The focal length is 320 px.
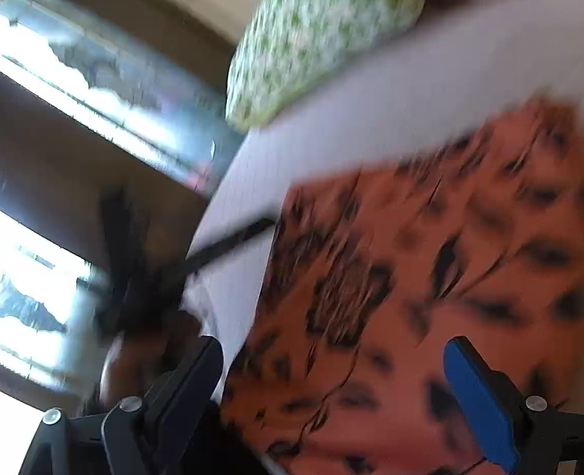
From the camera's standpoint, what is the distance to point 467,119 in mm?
234

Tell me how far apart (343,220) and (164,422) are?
0.701 ft

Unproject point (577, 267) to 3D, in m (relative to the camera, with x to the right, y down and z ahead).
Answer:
(0.132, 0.012, 0.103)

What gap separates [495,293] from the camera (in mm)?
132

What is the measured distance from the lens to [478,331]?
0.129 meters

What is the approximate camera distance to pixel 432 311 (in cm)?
15.6

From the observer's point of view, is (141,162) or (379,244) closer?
(379,244)

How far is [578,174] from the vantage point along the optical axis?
121 millimetres

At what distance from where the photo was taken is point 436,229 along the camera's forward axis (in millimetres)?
182

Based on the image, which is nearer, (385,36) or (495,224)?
(495,224)

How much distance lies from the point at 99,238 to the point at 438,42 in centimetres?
96.5

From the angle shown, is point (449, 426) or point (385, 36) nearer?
point (449, 426)

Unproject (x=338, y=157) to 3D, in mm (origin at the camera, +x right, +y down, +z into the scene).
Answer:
(54, -95, 365)

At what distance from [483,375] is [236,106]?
70.7 centimetres

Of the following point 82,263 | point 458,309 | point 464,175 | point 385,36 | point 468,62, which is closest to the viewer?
point 458,309

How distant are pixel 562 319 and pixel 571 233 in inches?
1.77

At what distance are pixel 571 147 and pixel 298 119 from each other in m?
0.467

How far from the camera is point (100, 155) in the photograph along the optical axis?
82.6 centimetres

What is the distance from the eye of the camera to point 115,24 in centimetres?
74.9

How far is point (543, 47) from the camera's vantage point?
0.193 meters

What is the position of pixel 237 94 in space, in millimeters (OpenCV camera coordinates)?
(-129, -317, 653)

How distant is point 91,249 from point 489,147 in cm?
99.4

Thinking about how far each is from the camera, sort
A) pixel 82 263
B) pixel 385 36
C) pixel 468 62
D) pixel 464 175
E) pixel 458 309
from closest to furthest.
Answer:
1. pixel 458 309
2. pixel 464 175
3. pixel 468 62
4. pixel 385 36
5. pixel 82 263
